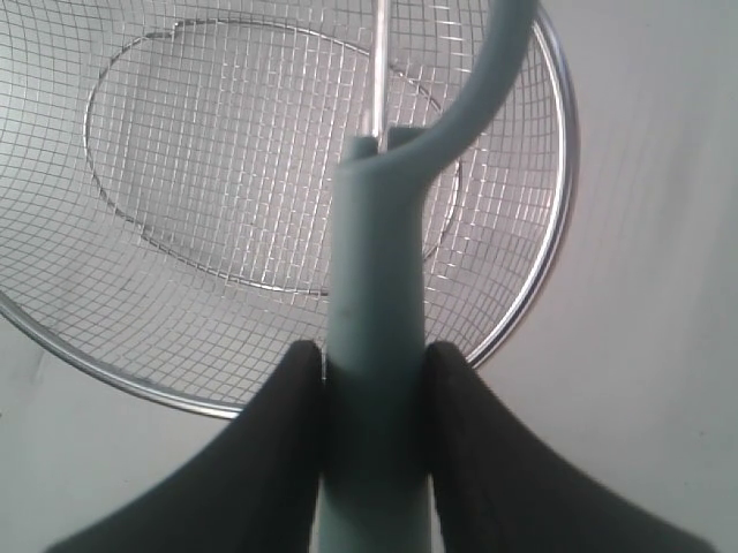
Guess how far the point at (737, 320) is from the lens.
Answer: Roughly 214 millimeters.
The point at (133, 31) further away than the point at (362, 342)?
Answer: Yes.
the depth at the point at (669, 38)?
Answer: Roughly 219 millimeters.
